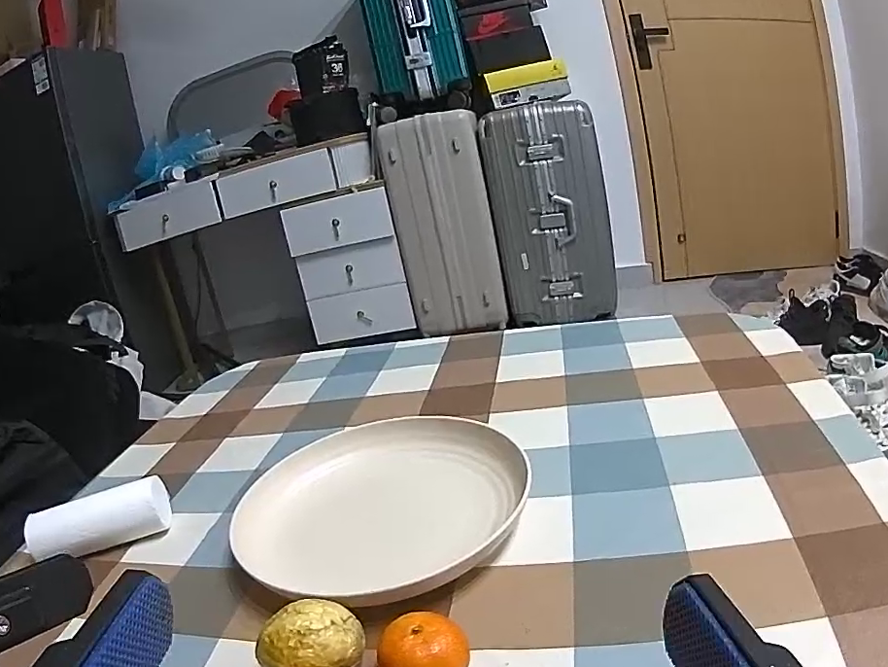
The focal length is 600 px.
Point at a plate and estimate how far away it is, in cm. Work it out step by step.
Pixel: (376, 513)
Edges: (230, 545), (529, 480)
Apparent span = √((529 - 230)² + (545 - 480)²) = 306 px
Actual span ≈ 19.6 cm
Depth = focal length · actual span / apparent span = 600 · 19.6 / 306 = 38.4 cm
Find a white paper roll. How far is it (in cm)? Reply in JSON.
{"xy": [111, 517], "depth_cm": 41.5}
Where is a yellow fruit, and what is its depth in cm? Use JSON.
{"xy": [311, 641], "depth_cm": 25.2}
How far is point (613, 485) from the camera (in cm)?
37.6
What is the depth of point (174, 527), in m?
0.44
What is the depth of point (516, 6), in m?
1.59
